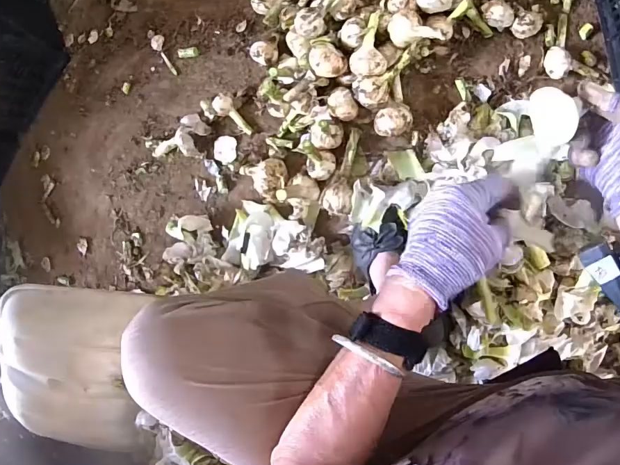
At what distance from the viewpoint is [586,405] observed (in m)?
0.211

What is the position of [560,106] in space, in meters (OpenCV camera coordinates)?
(0.199, -0.103, 0.290)

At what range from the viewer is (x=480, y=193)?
0.993 feet

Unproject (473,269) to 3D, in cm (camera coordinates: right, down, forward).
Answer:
(11.9, 2.8, 29.7)

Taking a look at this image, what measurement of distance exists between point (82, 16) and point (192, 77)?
40.9cm

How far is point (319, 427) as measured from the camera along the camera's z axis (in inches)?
11.89

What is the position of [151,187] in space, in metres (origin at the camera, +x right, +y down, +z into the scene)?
(-0.303, -0.078, 0.764)

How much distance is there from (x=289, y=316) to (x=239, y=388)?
0.091 m

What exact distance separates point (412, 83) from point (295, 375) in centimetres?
49.1

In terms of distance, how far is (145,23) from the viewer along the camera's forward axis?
757 millimetres

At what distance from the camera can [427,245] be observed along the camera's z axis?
0.998 feet

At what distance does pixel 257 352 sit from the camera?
32.8 centimetres

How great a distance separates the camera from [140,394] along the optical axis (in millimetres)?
329

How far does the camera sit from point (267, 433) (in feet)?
1.073

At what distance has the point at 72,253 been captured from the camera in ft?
2.832
